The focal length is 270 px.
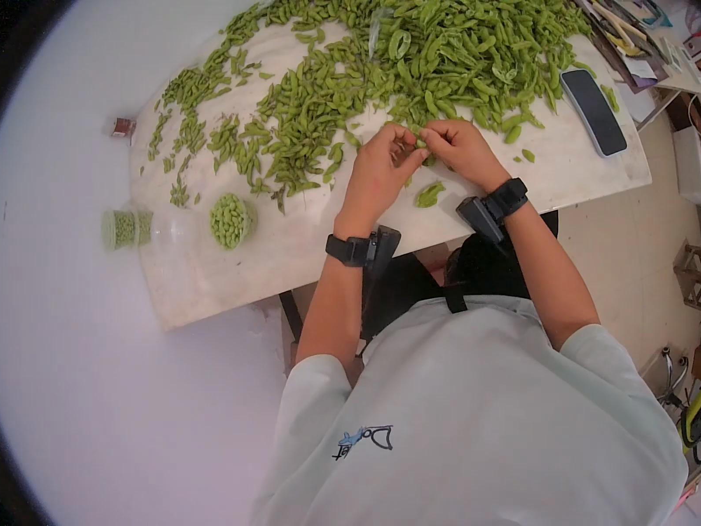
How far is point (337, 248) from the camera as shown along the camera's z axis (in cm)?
32.9

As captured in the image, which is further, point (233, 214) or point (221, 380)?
point (221, 380)

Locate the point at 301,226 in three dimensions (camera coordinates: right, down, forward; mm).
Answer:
(-80, -60, 436)

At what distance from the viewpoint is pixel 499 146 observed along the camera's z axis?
325mm

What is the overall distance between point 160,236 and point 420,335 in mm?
646

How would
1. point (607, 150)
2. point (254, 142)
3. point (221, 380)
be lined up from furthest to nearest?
point (221, 380)
point (254, 142)
point (607, 150)

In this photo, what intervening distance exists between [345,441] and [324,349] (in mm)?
123

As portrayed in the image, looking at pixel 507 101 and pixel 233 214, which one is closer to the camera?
pixel 507 101

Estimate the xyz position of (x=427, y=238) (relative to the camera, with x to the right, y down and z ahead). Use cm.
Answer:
(10.8, -3.5, 37.1)

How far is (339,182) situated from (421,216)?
0.135 metres

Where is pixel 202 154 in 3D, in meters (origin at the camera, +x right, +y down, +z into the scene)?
(-0.328, -0.236, 0.490)

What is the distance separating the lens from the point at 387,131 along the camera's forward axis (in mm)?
297

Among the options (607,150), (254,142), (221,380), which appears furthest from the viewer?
(221,380)

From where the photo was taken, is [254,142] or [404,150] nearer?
[404,150]

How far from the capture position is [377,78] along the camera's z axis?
13.67 inches

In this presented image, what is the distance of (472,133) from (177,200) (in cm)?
61.1

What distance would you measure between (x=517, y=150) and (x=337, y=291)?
327 mm

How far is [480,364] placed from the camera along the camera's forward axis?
0.879 feet

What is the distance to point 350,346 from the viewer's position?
1.161 ft

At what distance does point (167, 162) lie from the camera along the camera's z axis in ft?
1.761

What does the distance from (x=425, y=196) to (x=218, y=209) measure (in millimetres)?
340

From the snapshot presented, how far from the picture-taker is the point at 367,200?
30.8cm

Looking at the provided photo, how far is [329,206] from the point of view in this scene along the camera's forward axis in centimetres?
41.6
